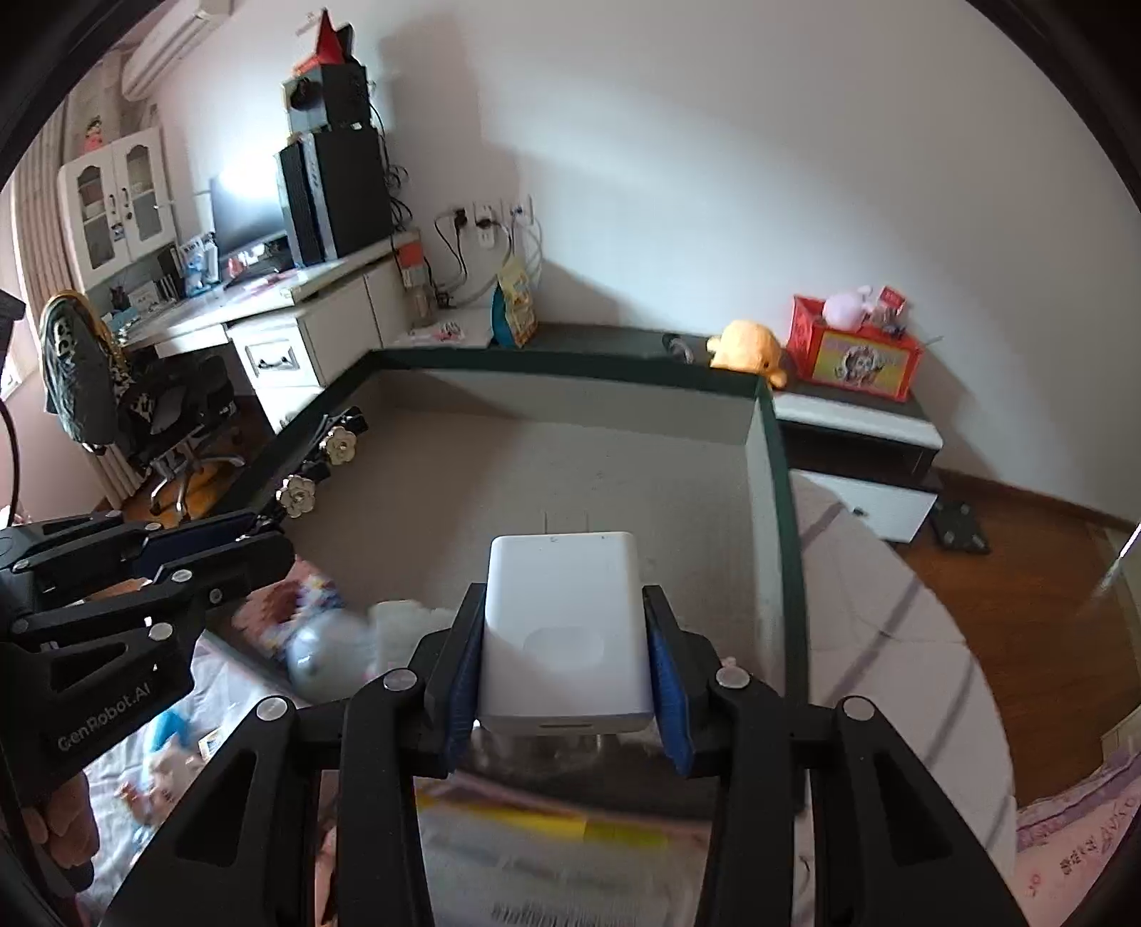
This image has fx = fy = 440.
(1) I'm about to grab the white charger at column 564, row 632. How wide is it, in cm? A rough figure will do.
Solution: 4 centimetres
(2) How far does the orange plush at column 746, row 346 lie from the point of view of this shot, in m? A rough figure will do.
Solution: 0.87 metres
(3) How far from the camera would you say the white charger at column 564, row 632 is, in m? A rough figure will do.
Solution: 0.10 metres
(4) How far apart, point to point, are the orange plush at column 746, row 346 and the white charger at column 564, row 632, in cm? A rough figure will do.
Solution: 94 centimetres
